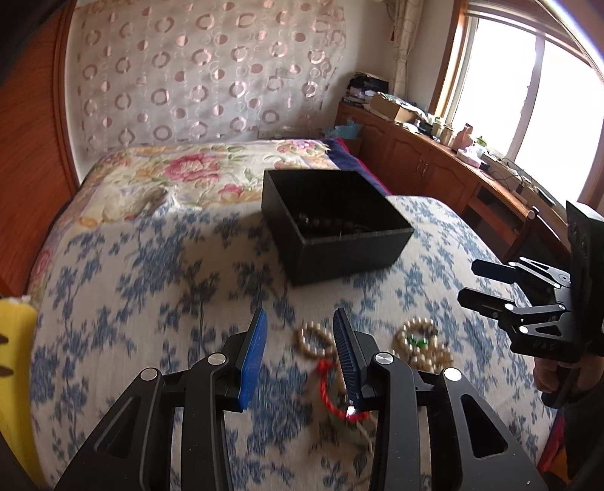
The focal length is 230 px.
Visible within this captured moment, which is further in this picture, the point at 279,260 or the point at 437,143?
the point at 437,143

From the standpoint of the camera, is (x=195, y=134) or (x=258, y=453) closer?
(x=258, y=453)

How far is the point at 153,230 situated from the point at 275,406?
22.7 cm

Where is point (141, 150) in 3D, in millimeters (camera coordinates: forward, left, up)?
(933, 859, 570)

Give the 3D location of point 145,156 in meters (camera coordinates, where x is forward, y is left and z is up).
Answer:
(0.919, 0.810, 0.518)

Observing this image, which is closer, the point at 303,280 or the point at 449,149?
the point at 303,280

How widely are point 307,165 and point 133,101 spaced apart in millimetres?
1527

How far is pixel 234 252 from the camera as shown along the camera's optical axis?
0.759ft

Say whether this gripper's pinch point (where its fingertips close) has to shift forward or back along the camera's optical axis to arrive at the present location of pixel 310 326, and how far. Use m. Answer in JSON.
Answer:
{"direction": "forward", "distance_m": 0.057}

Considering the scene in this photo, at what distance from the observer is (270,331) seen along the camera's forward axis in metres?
0.179

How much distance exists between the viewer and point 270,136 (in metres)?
1.891

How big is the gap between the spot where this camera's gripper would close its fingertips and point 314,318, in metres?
0.067

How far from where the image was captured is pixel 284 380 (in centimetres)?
15.2

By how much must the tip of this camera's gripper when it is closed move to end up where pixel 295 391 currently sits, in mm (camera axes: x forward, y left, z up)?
(17, 4, -62)

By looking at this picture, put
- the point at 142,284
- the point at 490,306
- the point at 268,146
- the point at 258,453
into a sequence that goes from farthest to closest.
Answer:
the point at 268,146, the point at 142,284, the point at 490,306, the point at 258,453

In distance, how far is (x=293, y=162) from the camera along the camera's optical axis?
3.559 ft

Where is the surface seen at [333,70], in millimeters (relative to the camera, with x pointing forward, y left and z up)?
(1564, -284, 1662)

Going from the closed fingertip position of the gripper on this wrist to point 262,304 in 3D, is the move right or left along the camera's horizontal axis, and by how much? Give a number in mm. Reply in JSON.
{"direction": "left", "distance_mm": 34}

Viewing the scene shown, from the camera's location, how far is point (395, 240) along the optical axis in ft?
0.711

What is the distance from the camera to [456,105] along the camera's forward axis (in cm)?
130.7

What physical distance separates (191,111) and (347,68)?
4.702 ft

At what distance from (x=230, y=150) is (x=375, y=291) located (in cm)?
112.8

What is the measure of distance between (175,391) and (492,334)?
0.316 m

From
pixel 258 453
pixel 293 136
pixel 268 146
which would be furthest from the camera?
pixel 293 136

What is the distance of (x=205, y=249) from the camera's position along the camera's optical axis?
228mm

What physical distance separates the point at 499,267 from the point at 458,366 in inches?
4.32

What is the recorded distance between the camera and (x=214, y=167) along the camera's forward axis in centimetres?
94.5
